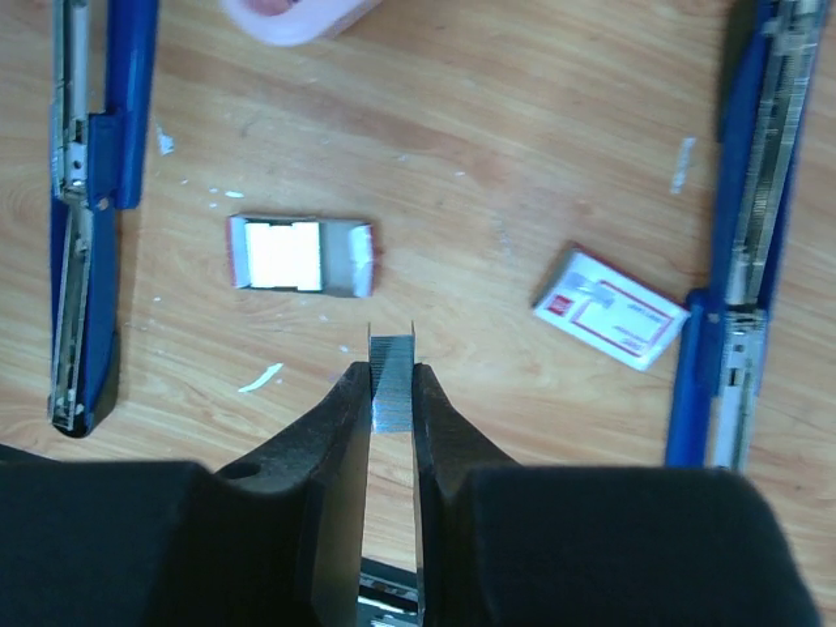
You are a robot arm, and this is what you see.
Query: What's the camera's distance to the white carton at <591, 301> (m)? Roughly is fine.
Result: Roughly 0.25 meters.
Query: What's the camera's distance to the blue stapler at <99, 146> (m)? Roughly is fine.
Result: Roughly 0.23 meters.
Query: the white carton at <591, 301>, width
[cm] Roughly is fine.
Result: 4 centimeters wide.
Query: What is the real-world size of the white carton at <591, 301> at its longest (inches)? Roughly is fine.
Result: 3 inches.
